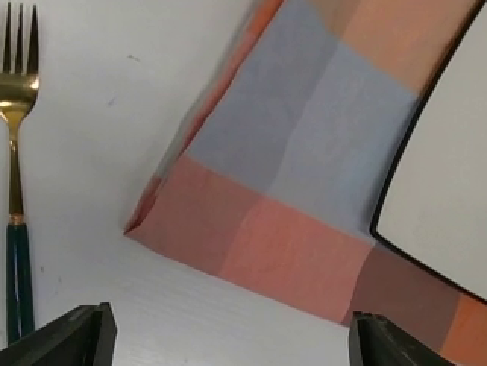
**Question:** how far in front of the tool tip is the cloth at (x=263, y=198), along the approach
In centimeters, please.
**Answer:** approx. 17.5cm

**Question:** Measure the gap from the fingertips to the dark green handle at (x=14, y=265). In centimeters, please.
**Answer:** approx. 20.5cm

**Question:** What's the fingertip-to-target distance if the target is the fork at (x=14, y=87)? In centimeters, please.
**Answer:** approx. 20.7cm

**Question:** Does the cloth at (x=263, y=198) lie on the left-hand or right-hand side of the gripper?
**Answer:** right

